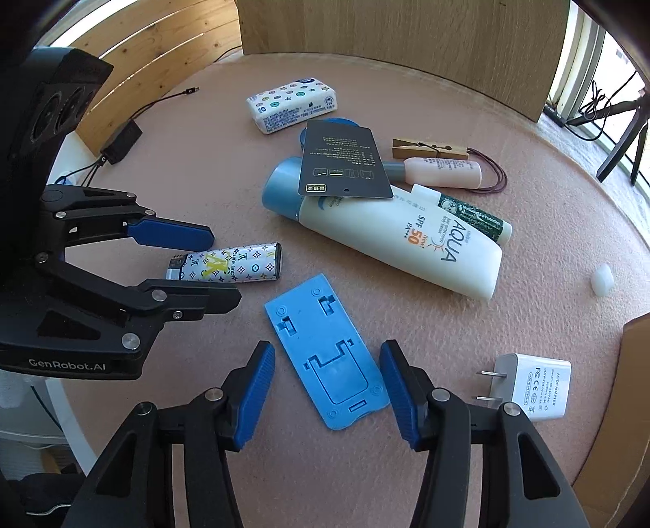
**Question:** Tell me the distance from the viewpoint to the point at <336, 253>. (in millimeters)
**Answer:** The camera is 146mm from the point at <336, 253>.

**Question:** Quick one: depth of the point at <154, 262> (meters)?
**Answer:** It's roughly 0.163m from the lens.

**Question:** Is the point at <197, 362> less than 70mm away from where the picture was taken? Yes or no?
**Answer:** no

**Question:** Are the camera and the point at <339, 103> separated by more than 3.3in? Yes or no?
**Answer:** yes

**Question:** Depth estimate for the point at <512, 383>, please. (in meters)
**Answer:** Depth: 0.088m.

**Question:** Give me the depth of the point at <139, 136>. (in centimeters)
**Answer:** Close to 26.3cm.

